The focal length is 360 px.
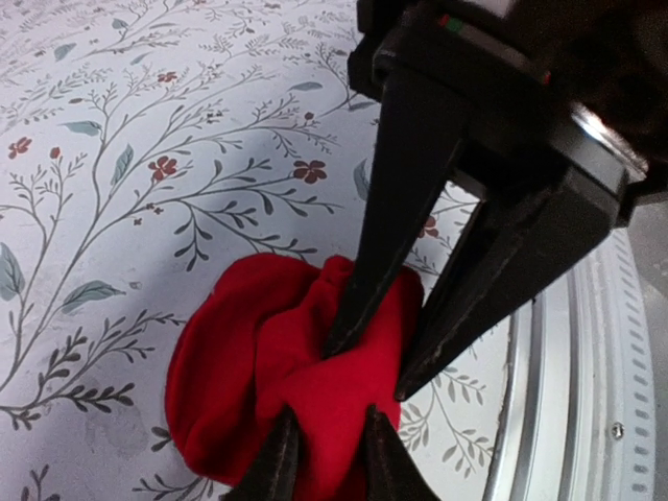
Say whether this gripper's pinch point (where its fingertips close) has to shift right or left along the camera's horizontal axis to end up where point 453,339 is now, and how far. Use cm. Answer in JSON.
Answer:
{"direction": "right", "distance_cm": 3.1}

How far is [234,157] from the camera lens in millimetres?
171

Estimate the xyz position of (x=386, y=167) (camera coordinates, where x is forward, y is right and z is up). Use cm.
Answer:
(7.8, 1.2, 1.8)

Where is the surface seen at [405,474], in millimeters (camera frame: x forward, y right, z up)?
(61, 15, -47)

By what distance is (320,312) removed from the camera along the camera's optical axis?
0.11 m

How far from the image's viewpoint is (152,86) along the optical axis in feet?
0.63

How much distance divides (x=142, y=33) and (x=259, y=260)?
0.24 m

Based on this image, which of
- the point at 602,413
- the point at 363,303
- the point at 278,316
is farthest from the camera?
the point at 602,413

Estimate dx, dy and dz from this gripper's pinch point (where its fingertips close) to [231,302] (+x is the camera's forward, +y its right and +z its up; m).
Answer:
(0.021, -0.034, 0.033)

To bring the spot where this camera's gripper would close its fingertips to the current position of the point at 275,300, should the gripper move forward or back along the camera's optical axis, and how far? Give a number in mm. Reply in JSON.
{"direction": "forward", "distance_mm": 27}

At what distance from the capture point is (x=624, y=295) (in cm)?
18.8

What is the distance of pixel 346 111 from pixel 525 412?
19.7 cm

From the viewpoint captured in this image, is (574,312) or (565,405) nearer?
(565,405)

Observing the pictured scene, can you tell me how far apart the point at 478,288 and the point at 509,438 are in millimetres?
89

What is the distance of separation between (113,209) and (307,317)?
0.10m

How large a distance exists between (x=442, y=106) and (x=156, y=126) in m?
0.16

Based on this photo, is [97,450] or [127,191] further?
[127,191]

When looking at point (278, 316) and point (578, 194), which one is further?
point (278, 316)

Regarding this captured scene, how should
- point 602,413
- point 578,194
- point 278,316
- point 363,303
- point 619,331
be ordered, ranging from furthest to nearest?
point 619,331 > point 602,413 > point 278,316 > point 363,303 > point 578,194

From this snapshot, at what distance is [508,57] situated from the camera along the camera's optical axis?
0.222ft

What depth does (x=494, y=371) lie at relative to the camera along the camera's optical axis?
0.453 feet

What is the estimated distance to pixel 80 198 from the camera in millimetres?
136

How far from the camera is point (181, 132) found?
0.566 ft

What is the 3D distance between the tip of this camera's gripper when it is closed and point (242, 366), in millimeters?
33

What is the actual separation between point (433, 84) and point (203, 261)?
106mm

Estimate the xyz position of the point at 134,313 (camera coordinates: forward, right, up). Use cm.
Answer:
(11.6, -7.2, -2.5)

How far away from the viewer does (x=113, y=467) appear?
8.5cm
